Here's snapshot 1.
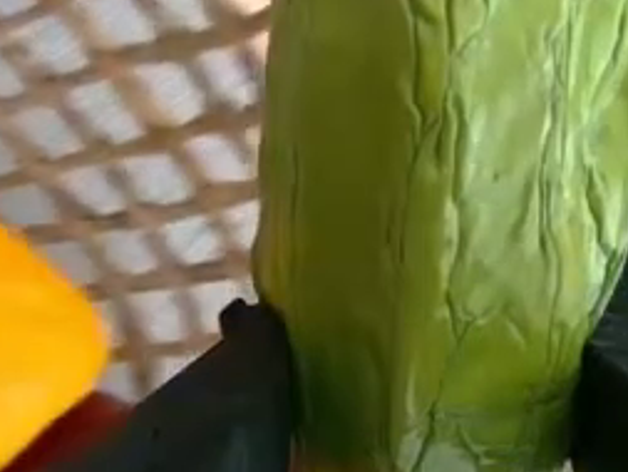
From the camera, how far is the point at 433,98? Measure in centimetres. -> 7.5cm
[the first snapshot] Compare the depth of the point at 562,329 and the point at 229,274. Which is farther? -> The point at 229,274
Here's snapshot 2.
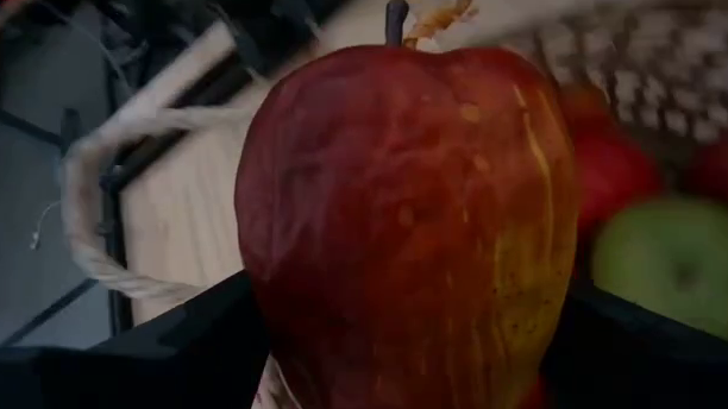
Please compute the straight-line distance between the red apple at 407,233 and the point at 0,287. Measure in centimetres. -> 349.9cm
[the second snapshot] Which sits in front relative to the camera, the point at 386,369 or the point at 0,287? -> The point at 386,369
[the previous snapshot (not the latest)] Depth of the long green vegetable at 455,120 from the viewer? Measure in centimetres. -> 7.5cm
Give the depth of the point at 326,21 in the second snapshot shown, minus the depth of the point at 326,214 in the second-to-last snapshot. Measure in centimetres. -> 49.0cm
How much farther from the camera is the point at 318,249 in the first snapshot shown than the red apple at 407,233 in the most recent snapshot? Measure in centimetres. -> 2.4cm
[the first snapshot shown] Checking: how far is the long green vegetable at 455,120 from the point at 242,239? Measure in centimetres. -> 16.2cm
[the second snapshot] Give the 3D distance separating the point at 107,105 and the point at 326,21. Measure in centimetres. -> 287.4cm
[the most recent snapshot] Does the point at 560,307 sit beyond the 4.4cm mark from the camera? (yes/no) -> Yes
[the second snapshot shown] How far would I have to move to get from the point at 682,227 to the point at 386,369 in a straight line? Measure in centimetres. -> 19.6cm
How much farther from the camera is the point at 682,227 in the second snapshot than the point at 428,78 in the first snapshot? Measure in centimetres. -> 11.4cm
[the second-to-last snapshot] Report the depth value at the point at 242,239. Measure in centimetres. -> 23.4cm
